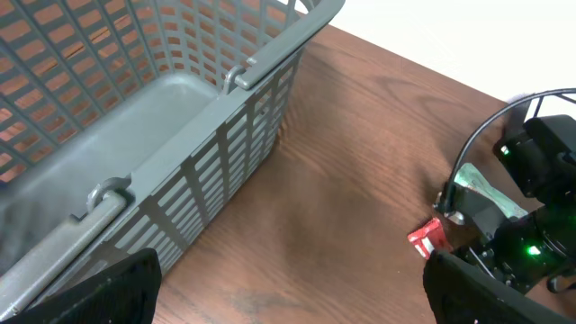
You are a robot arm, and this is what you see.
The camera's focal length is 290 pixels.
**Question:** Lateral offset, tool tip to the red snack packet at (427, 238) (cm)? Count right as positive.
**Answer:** 20.0

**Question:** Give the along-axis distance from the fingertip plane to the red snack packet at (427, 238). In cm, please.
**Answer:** 26.4

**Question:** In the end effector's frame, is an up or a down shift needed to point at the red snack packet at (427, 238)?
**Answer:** down

